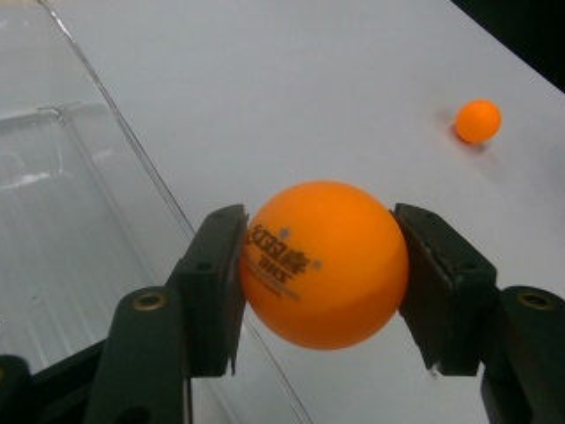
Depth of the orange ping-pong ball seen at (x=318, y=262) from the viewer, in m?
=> 0.069 meters
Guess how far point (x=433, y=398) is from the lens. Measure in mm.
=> 221 millimeters
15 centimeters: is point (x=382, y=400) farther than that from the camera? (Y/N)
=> Y
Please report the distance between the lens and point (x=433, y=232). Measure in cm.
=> 7.4 centimeters
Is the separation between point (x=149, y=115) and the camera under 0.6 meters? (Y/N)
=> Y
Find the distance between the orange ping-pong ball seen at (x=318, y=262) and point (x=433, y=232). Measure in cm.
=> 2.4 centimeters
